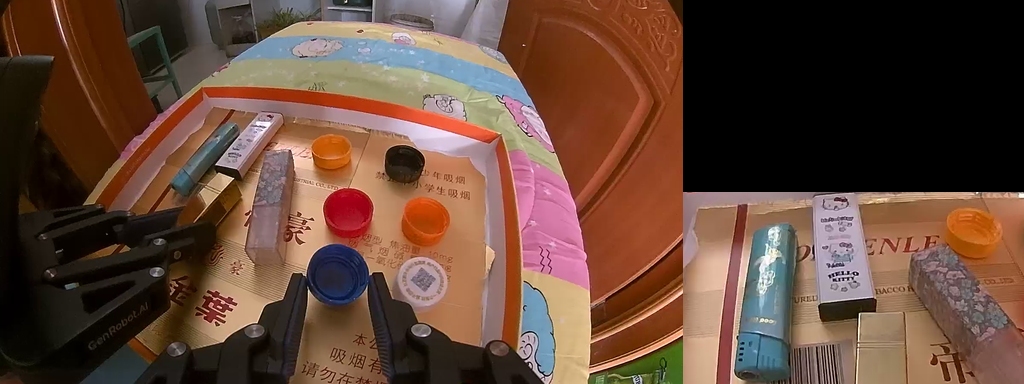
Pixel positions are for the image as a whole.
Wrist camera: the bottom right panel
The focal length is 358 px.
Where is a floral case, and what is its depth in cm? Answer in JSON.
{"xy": [975, 319], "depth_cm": 13.8}
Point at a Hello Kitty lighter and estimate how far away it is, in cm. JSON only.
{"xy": [842, 258], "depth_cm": 16.2}
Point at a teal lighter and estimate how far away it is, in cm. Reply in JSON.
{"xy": [766, 302], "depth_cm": 14.6}
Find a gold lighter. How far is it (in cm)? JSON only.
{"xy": [882, 377], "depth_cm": 12.2}
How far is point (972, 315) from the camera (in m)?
0.139
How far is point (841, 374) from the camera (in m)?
0.142
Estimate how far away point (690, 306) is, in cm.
15.7
